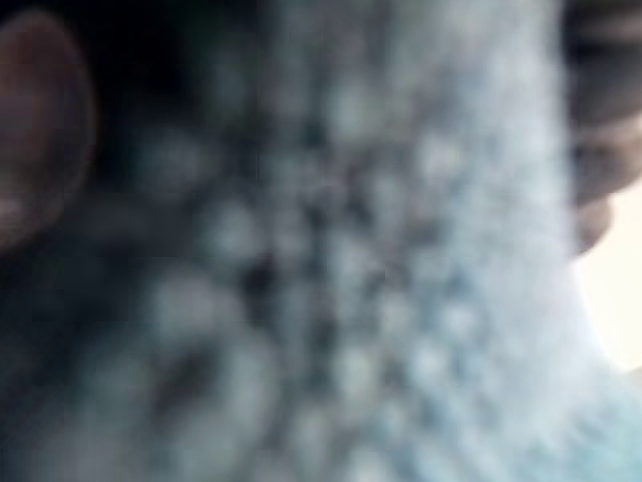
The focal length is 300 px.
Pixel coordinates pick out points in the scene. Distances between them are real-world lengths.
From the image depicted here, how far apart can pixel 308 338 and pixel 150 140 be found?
84 mm

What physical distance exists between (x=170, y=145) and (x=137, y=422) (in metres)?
0.082

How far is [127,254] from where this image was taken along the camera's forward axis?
9.6cm

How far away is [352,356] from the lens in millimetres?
106

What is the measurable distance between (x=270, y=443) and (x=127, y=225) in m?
0.081

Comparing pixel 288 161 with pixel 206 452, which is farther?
pixel 288 161

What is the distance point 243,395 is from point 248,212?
59 mm

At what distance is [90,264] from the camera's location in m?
0.094

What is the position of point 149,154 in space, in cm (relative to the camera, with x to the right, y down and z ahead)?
(-5.8, -3.1, 9.8)

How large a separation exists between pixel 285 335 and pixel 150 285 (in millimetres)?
45

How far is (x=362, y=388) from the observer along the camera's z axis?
0.104 metres

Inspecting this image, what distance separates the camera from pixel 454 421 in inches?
4.37

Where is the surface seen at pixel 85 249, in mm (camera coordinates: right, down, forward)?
(-76, 0, 94)

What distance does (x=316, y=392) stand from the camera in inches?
3.99

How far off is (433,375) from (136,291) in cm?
10.7

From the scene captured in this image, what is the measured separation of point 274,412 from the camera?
95 mm

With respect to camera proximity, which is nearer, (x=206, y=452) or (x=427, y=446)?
(x=206, y=452)

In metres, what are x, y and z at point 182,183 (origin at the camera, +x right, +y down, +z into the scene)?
(-0.048, -0.022, 0.100)

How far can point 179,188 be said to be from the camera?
0.100m

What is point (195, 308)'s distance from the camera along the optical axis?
3.77 inches
